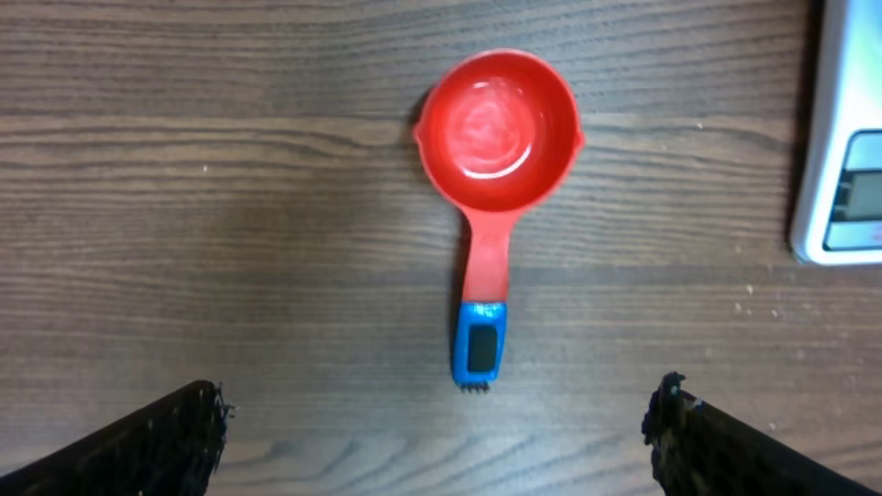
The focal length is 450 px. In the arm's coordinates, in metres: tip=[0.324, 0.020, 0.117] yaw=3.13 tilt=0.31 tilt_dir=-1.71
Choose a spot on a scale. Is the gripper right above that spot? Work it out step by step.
Scale: pixel (837, 219)
Where the gripper would land: (430, 279)
Offset right in the image: about 0.186 m
Offset up in the image: about 0.032 m
Image right, in the arm's axes = (cos(yaw), sin(yaw)) = (cos(3.13), sin(3.13)) = (-1.000, 0.012)
Image up, in the arm's axes = (-sin(yaw), cos(yaw)) = (-0.012, -1.000)
Move = offset right * image right + offset up * image up = 0.186 * (-1.000, 0.012) + 0.032 * (-0.012, -1.000) = (-0.186, -0.030) m
New position = tip + move = (0.324, 0.020) + (-0.186, -0.030) = (0.138, -0.010) m
Length of the move = sqrt((-0.186)^2 + (-0.030)^2) = 0.188 m
Lined up (within 0.02 m)? 0.188 >= 0.02, so no
